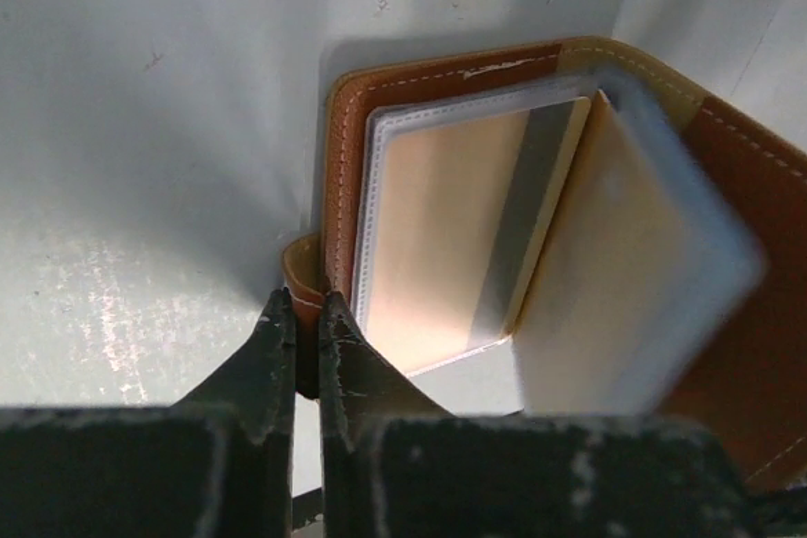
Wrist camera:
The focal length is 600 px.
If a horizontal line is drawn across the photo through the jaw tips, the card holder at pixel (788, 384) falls below it.
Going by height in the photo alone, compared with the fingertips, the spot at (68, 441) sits lower.
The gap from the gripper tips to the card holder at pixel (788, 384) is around 9.7 centimeters.
